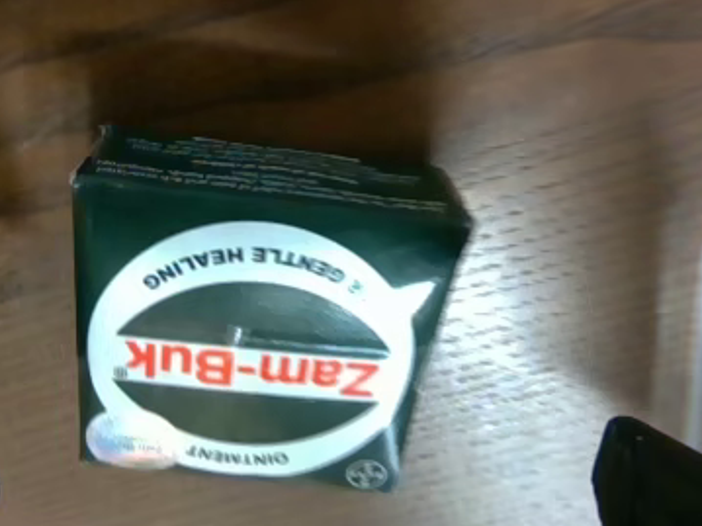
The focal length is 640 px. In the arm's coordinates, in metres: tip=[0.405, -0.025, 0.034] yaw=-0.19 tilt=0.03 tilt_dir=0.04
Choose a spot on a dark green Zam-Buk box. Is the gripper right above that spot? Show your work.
Dark green Zam-Buk box: at (266, 257)
Going straight down, the gripper lands at: (272, 381)
Offset right in the picture ~ -0.001 m
Offset up in the picture ~ 0.024 m
Picture right, in the arm's axes = (cos(yaw), sin(yaw)) = (cos(-0.19), sin(-0.19)) = (0.982, -0.189)
Picture up, in the arm's axes = (-sin(yaw), cos(yaw)) = (0.189, 0.982)
Move = offset right * picture right + offset up * picture up = -0.001 * (0.982, -0.189) + 0.024 * (0.189, 0.982) = (0.004, 0.024) m
New position = tip + move = (0.405, -0.025) + (0.004, 0.024) = (0.409, -0.001) m
Length of the move = sqrt(0.004**2 + 0.024**2) = 0.024 m
Lined up (within 0.02 m)? 0.024 >= 0.02, so no
